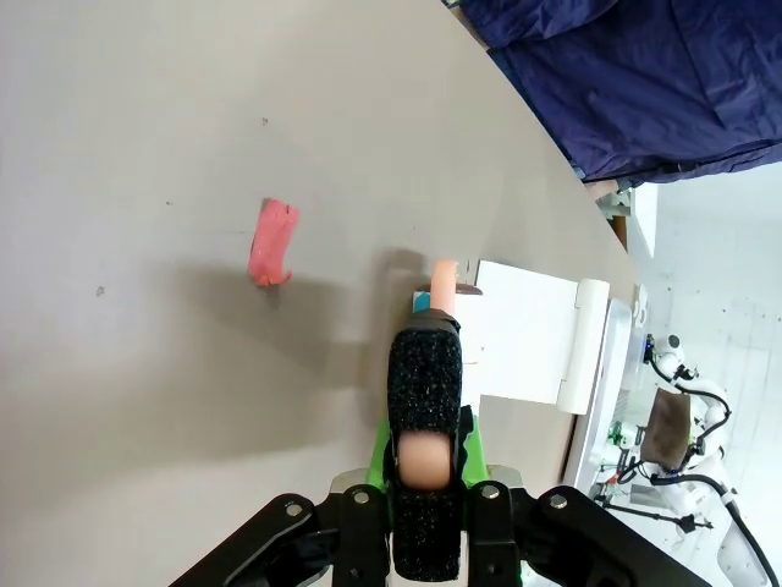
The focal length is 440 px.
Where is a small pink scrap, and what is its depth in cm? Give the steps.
Position in the image: (271, 240)
Opposite edges: (267, 287), (278, 199)
Size in the image = √((278 − 267)² + (287 − 199)²) = 89 px
Real size ≈ 3.9 cm
Depth = focal length × real size / size in the image = 440 × 3.9 / 89 = 19.3 cm
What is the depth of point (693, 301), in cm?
298.8
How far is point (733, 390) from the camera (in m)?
2.67
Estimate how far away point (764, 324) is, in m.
2.56
